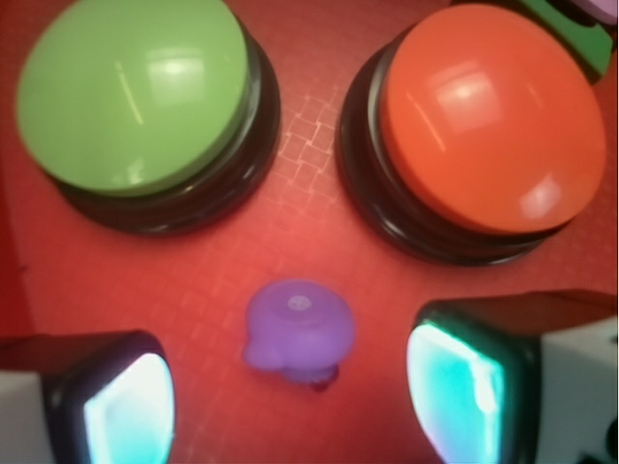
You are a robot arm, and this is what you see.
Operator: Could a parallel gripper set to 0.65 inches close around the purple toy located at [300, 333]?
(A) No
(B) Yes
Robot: A
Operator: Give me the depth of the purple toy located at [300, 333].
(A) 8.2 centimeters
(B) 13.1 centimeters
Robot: A
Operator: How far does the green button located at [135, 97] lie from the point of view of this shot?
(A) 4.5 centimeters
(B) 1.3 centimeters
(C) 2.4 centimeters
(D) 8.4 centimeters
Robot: D
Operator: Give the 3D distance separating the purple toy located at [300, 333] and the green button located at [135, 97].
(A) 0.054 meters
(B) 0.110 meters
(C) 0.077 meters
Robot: C
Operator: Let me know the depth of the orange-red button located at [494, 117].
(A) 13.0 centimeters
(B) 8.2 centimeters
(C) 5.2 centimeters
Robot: B
